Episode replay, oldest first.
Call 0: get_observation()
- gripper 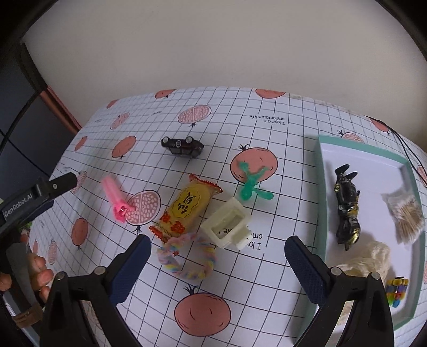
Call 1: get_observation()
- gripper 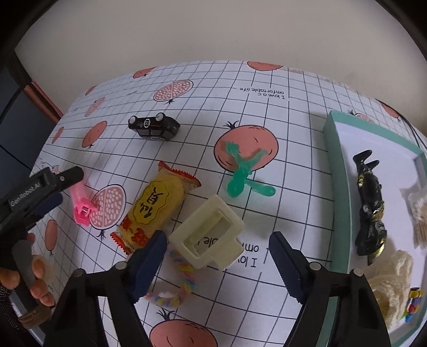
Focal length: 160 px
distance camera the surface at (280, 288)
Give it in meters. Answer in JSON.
{"result_m": 0.113}
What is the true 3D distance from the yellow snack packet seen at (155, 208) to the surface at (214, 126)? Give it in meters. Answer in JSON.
{"result_m": 0.120}
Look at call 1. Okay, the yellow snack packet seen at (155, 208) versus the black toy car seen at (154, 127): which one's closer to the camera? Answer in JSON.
{"result": "yellow snack packet"}
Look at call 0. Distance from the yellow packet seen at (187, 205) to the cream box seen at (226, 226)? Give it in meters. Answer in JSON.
{"result_m": 0.055}
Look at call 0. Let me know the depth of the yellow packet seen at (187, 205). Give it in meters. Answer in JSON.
{"result_m": 0.196}
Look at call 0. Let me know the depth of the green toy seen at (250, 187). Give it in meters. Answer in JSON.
{"result_m": 0.208}
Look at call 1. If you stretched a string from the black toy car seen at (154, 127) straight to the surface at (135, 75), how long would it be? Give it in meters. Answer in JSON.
{"result_m": 0.304}
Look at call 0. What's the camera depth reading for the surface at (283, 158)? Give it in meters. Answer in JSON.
{"result_m": 0.229}
